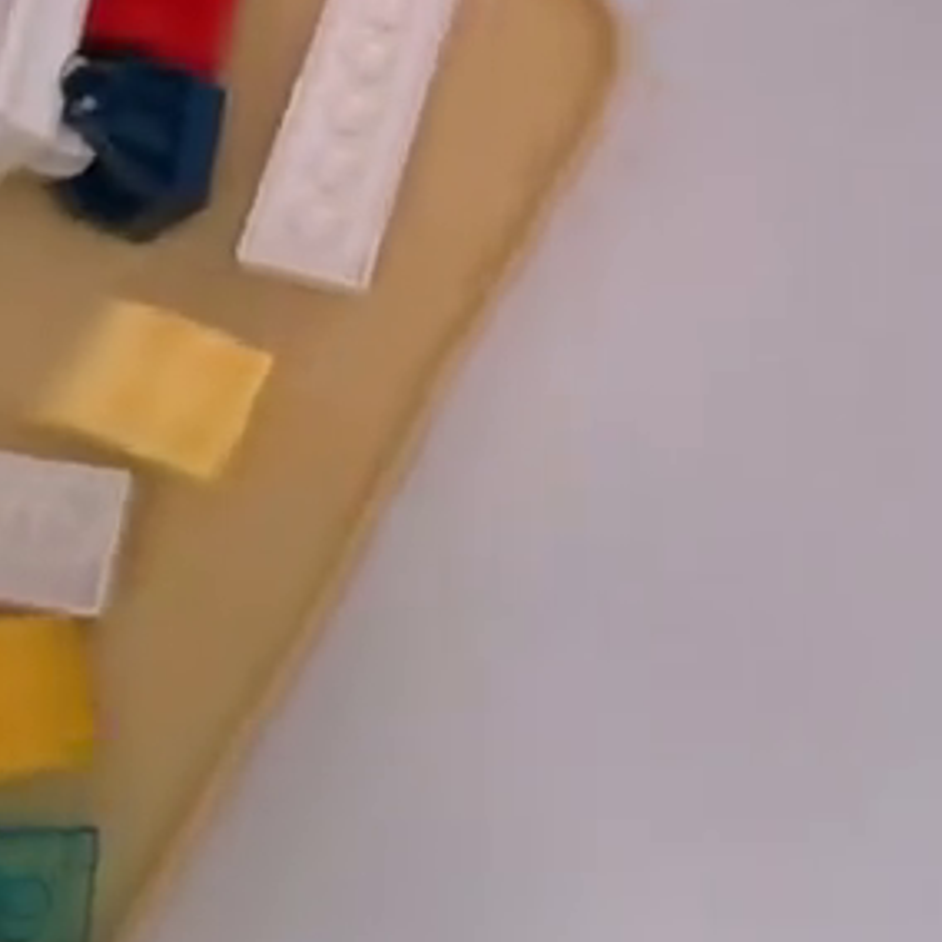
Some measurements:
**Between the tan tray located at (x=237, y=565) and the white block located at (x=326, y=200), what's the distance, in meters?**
Around 0.09 m.

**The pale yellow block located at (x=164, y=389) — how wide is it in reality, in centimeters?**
Roughly 4 cm.

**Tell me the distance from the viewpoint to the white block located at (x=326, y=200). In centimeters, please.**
Maybe 32 cm.

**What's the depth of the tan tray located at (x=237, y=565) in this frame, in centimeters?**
Estimated at 30 cm.

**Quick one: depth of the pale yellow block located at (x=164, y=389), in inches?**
Roughly 11 in.

